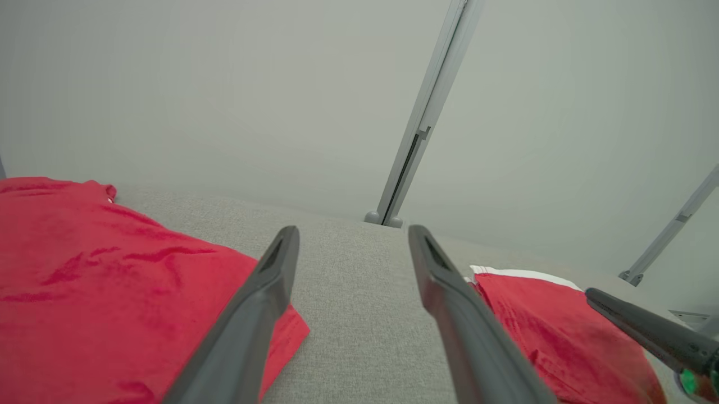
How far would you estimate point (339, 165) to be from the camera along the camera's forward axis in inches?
27.82

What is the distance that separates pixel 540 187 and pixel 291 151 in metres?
0.707

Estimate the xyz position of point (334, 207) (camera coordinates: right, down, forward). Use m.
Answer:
(-0.069, -0.014, 0.763)

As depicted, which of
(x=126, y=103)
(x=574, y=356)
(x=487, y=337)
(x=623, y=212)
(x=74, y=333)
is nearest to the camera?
(x=487, y=337)

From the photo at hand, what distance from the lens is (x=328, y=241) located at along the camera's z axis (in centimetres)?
35.5

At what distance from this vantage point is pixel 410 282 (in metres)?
0.317

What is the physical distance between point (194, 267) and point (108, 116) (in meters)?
0.609

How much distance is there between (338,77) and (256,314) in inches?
24.83

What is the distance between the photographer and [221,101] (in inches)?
23.63

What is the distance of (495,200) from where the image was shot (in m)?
0.806

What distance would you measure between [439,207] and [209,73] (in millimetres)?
652

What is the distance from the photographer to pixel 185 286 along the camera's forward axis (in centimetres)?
20.5

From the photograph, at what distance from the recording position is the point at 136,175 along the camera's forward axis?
657 mm

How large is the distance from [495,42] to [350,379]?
0.723 metres

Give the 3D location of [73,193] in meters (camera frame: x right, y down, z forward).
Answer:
(-0.272, -0.017, 0.251)

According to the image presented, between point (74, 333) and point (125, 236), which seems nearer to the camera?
point (74, 333)

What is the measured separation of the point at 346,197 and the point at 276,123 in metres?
0.257

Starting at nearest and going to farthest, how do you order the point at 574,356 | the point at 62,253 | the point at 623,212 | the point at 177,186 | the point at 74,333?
the point at 74,333 → the point at 62,253 → the point at 574,356 → the point at 177,186 → the point at 623,212

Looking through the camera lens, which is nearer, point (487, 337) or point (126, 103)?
point (487, 337)

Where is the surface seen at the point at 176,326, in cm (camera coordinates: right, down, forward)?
(-12.3, 7.7, 18.1)

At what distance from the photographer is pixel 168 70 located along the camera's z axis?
0.558m

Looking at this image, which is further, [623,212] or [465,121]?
[623,212]

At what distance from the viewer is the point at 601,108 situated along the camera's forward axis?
703 mm
